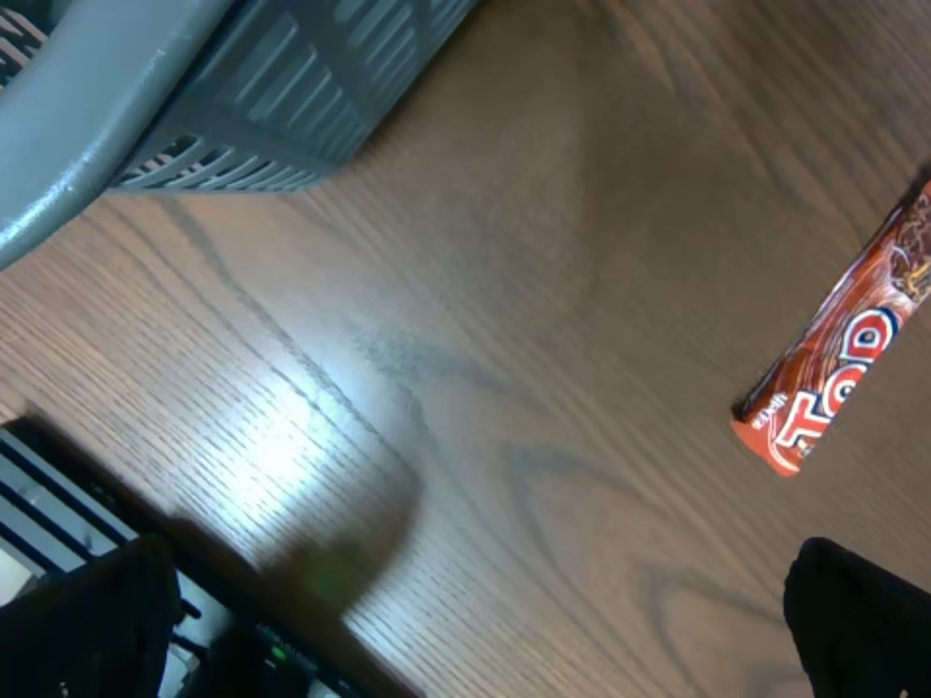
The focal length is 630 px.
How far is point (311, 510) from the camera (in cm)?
38.5
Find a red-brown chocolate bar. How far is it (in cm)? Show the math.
Location: (922, 243)
Endpoints: (829, 299), (887, 345)
Span in the image = sqrt((887 - 829)**2 + (345 - 299)**2) = 74 px
Physical span ~ 3.9 cm
Depth = focal length * physical span / span in the image = 630 * 3.9 / 74 = 33.2 cm
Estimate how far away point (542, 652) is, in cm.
39.4
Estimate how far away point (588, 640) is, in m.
0.392
